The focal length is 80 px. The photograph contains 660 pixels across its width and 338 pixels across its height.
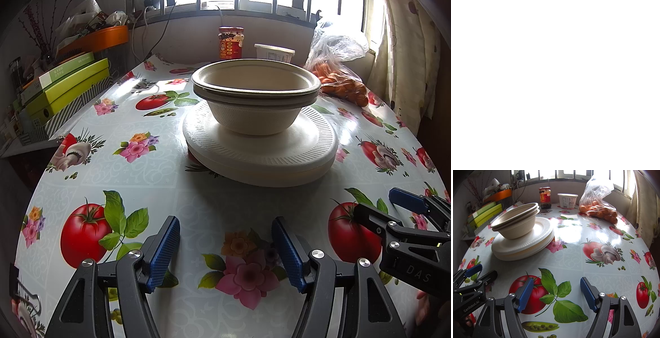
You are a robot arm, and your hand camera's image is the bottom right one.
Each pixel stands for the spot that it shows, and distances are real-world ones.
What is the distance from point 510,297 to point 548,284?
0.065 m

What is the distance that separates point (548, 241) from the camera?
0.162m

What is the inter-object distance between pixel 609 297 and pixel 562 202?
0.470 meters

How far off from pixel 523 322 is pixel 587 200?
47.6cm

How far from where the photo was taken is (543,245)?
0.508 ft

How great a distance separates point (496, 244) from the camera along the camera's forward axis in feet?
0.531

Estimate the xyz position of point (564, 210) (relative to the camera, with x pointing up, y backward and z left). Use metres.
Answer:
(0.251, -0.366, -0.042)

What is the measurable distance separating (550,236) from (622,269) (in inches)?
7.08

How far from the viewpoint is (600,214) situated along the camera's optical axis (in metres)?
0.289

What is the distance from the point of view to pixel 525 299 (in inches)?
3.15

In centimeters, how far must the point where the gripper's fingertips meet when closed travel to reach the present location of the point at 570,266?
3.5

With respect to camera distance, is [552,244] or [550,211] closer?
[552,244]

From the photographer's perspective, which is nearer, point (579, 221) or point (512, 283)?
point (512, 283)

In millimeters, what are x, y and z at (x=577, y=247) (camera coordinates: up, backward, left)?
(23, -173, -47)

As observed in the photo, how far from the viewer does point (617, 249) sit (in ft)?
0.551

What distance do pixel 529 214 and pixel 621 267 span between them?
0.224 meters

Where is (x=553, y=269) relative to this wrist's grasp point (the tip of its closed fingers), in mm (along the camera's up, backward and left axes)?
(16, -10, 7)

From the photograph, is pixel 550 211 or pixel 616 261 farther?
pixel 550 211

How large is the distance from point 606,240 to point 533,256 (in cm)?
19.8

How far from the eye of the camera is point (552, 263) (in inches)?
5.83

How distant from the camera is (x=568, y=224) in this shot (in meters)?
0.249

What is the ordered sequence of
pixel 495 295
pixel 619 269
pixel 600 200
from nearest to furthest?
pixel 495 295, pixel 619 269, pixel 600 200

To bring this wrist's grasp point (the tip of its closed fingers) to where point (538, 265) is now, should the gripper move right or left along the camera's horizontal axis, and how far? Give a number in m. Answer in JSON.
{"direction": "left", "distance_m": 0.034}

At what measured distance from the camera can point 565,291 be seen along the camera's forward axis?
0.371 ft

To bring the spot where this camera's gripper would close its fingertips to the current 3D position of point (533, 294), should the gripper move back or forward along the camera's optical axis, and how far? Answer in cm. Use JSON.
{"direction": "back", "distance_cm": 1.9}

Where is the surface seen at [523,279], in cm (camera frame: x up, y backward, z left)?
(-3.7, -12.8, 5.8)

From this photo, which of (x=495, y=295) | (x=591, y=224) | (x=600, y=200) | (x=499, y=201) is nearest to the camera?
(x=495, y=295)
